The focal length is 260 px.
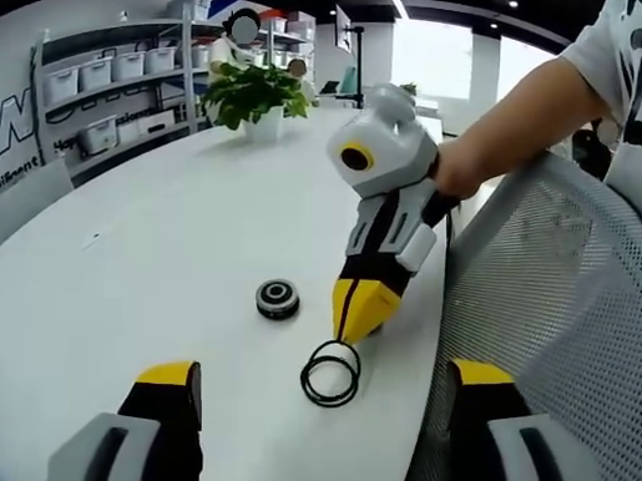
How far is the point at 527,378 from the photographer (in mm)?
138

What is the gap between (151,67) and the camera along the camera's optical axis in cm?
153.2

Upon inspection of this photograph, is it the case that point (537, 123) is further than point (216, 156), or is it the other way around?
point (216, 156)

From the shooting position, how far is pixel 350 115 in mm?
1422

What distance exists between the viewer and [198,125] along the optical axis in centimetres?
231.1

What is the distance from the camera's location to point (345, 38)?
5.545 ft

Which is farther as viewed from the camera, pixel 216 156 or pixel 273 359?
pixel 216 156

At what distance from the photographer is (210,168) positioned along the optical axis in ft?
2.19

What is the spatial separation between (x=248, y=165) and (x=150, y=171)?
0.39m

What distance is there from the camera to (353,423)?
164 millimetres

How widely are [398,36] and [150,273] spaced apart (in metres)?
5.92

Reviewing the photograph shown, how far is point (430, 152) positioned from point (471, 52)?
5.77m

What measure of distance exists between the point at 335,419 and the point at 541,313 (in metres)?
0.19

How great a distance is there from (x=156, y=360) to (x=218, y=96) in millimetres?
792

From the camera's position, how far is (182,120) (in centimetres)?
233.6

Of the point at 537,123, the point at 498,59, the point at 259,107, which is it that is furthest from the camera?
the point at 498,59

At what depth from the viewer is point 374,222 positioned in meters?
0.22

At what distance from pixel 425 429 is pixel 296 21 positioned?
4867 millimetres

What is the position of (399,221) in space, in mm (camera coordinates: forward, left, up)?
(188, -58, 14)

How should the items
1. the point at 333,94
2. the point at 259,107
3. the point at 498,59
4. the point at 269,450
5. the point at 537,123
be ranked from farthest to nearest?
the point at 498,59, the point at 333,94, the point at 259,107, the point at 537,123, the point at 269,450

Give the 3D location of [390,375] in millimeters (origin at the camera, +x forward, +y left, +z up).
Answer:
(196, -57, -114)

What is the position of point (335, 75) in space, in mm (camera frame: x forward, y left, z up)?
(4664, -257, 3392)

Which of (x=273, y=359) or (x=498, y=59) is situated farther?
(x=498, y=59)
